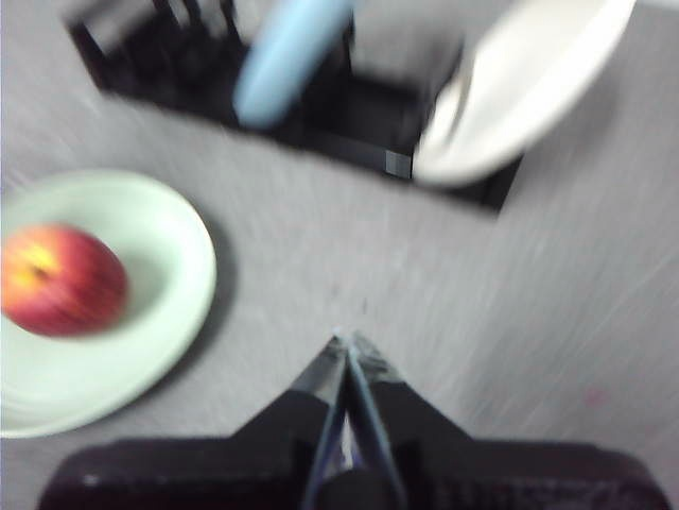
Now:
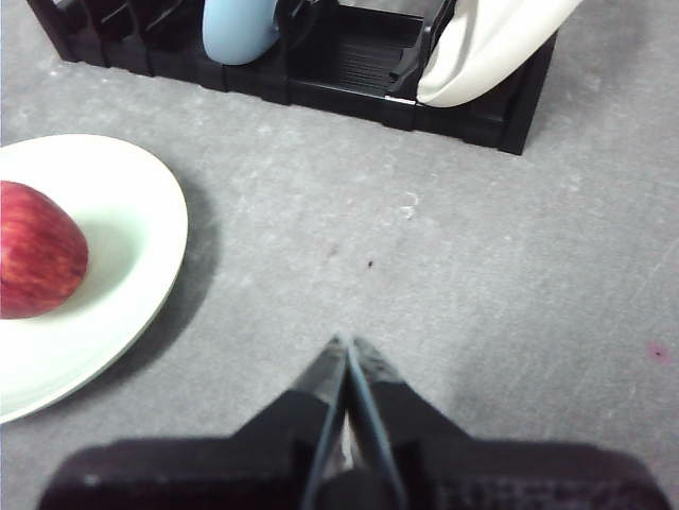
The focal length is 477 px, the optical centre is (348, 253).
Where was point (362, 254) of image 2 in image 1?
[358, 296]
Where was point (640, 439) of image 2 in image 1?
hidden
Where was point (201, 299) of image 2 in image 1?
[221, 329]
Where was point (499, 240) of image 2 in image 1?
[473, 293]
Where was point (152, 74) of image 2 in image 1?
[179, 113]
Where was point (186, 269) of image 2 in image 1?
[209, 301]
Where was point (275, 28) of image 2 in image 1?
[298, 96]
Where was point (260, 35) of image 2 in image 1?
[283, 102]
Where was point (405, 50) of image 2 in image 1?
[406, 114]
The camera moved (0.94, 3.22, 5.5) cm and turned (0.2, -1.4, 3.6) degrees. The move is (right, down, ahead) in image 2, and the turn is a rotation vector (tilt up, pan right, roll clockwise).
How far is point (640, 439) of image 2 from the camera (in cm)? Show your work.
In image 1: hidden, so can't triangulate
Depth by eye ≈ 22.4 cm
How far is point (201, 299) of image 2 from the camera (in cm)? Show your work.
In image 1: (221, 329)
Lens distortion: small
Without the rotation = (221, 329) rotated by (-0.2, 1.4, -3.6) degrees = (238, 338)
Parallax in y = 338 - 299 = 39 px
Pixels from centre = 338 - 253 = 85 px
Depth = (focal length · move down - pixels from centre · move ahead) / parallax = (477 · 3.22 - 85 · 5.5) / 39 = (1535.94 - 467.5) / 39 = 1068.44 / 39 = 27.4 cm
